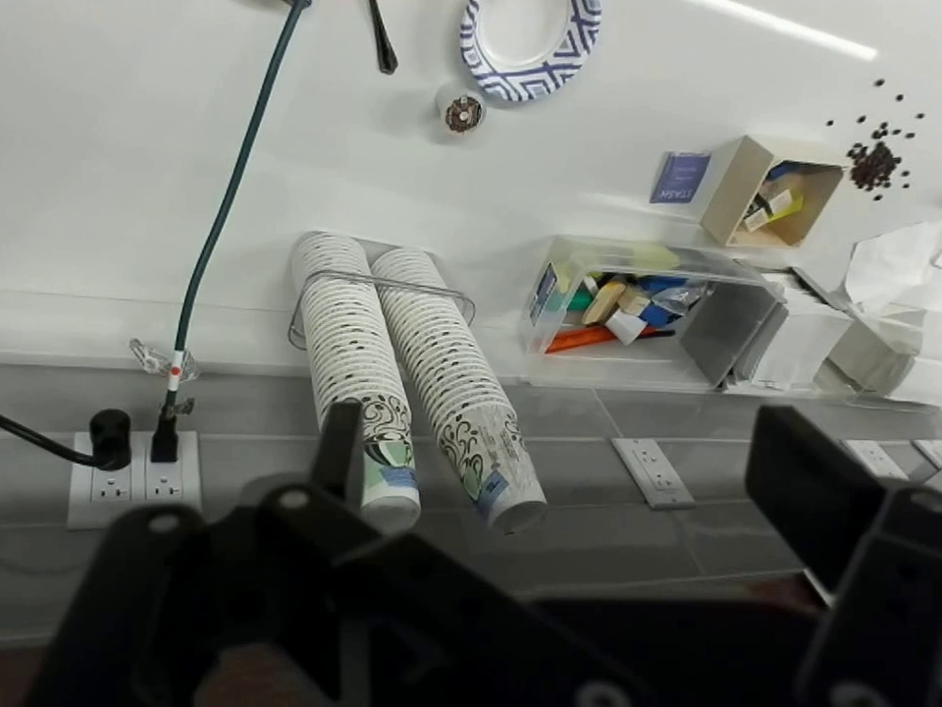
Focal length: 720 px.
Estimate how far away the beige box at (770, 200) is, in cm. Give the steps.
Physical size ≈ 16.0 cm
Edge pixels: (749, 245), (800, 141)
Size in pixels = √((800 - 749)² + (245 - 141)²) = 116 px
Distance from the camera = focal length × physical size / size in pixels = 720 × 16.0 / 116 = 99.3 cm
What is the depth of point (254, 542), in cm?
11.2
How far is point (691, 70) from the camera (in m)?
0.86
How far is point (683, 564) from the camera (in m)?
0.84
